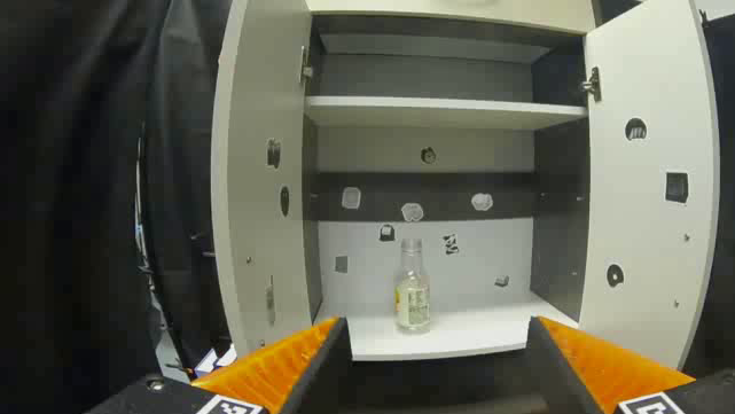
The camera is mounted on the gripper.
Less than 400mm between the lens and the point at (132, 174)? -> no
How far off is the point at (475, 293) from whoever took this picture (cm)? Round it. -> 80cm
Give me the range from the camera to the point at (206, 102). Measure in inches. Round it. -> 32in
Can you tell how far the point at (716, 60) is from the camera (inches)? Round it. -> 27in
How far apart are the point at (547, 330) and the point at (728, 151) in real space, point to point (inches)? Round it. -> 47in
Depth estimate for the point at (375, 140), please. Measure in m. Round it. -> 0.76m
